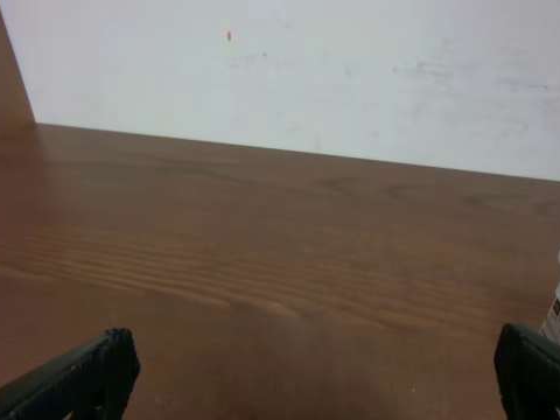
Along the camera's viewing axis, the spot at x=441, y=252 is 400 millimetres out.
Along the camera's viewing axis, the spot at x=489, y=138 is 544 millimetres out.
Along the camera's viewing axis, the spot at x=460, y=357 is 284 millimetres out.
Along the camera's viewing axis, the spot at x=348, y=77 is 541 millimetres out.
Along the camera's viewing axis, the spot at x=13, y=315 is 316 millimetres out.
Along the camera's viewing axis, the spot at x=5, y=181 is 510 millimetres out.
